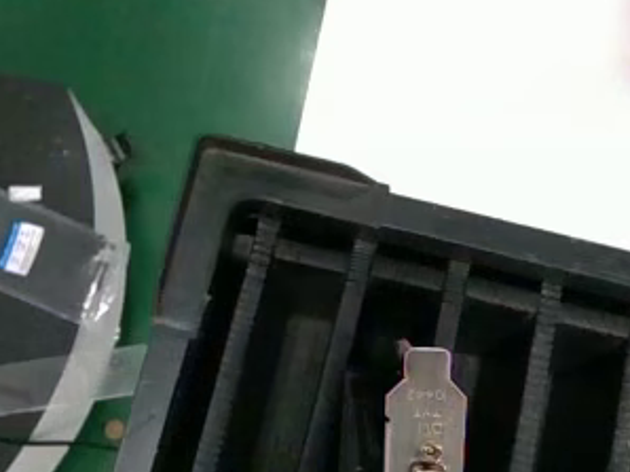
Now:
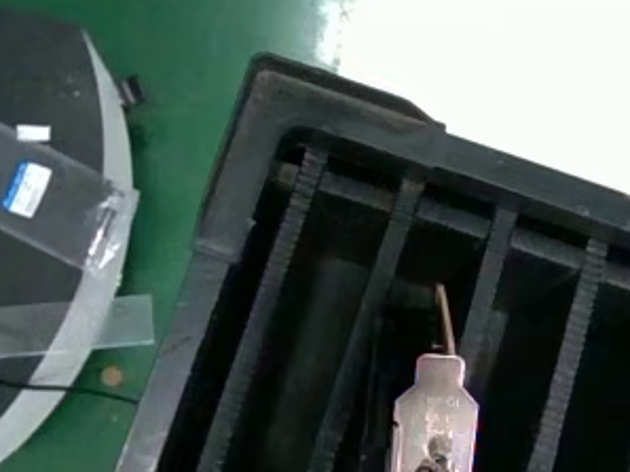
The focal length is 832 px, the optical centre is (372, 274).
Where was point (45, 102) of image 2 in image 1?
[35, 163]
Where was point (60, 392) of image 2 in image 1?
[63, 447]
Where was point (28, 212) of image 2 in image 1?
[23, 271]
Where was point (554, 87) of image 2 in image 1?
[514, 111]
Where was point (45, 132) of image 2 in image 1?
[36, 191]
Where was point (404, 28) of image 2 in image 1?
[365, 64]
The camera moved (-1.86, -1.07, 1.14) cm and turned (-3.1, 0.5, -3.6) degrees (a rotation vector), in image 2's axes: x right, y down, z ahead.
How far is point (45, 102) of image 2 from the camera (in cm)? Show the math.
Match in image 1: (35, 163)
Lens distortion: small
Corrected for the turn = (35, 163) rotated by (3.1, -0.5, 3.6) degrees = (32, 95)
Parallax in x = 32 - 45 = -13 px
Pixels from centre = 32 - 372 = -340 px
Depth = (focal length · move right - pixels from centre · move ahead) / parallax = (832 · (-1.86) - (-340) · 1.14) / (-13) = (-1547.52 - (-387.6)) / (-13) = -1159.92 / (-13) = 89.2 cm
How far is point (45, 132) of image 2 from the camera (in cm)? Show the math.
Match in image 1: (36, 191)
Lens distortion: small
Corrected for the turn = (36, 191) rotated by (3.1, -0.5, 3.6) degrees = (32, 123)
Parallax in x = 32 - 45 = -13 px
Pixels from centre = 32 - 372 = -340 px
Depth = (focal length · move right - pixels from centre · move ahead) / parallax = (832 · (-1.86) - (-340) · 1.14) / (-13) = (-1547.52 - (-387.6)) / (-13) = -1159.92 / (-13) = 89.2 cm
